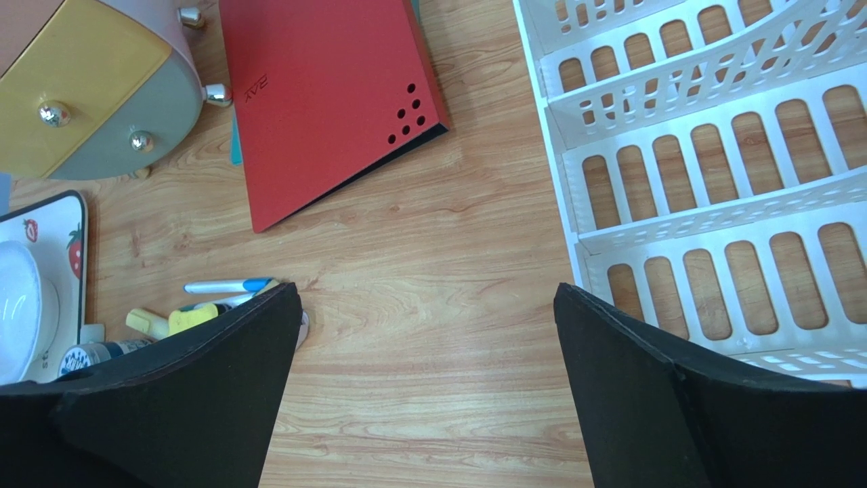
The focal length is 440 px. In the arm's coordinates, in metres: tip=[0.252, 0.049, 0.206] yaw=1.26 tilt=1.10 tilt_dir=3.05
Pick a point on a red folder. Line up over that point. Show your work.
Red folder: pixel (339, 102)
Where the gripper would land: (536, 306)
Offset right in the image ≈ -0.157 m
Offset up in the image ≈ 0.182 m
Image right, in the arm's axes = (cos(yaw), sin(yaw)) = (cos(1.26), sin(1.26)) = (0.306, 0.952)
Image up, in the arm's axes = (-sin(yaw), cos(yaw)) = (-0.952, 0.306)
Move = offset right × image right + offset up × image up = -0.157 × (0.306, 0.952) + 0.182 × (-0.952, 0.306) = (-0.221, -0.094) m
Target = tip + move = (0.252, 0.049) + (-0.221, -0.094) = (0.031, -0.045) m
Distance to move = √((-0.221)² + (-0.094)²) = 0.240 m
Lined up before the move (within 0.02 m)? 0.240 ≥ 0.02, so no
